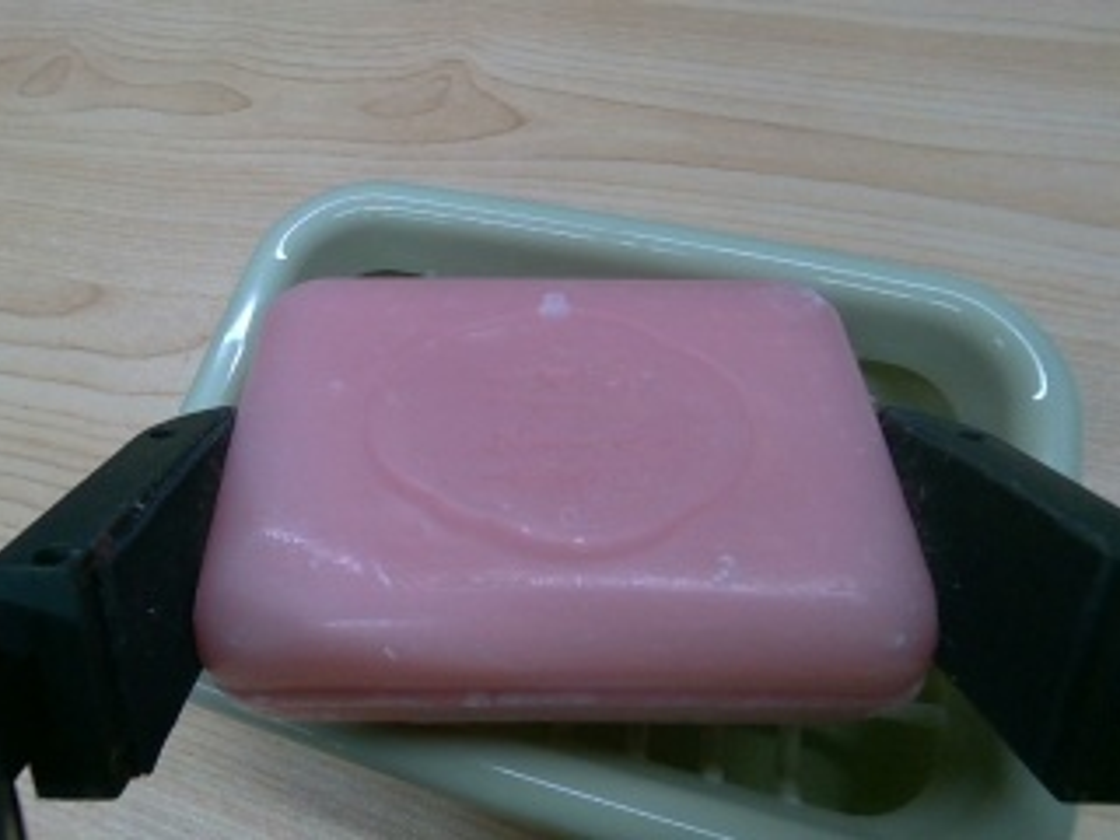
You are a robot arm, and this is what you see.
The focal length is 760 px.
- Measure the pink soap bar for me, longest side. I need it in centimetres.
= 6.9
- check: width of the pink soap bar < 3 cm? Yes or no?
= No
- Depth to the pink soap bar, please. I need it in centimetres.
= 7.3
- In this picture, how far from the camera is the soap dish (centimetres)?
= 10.2
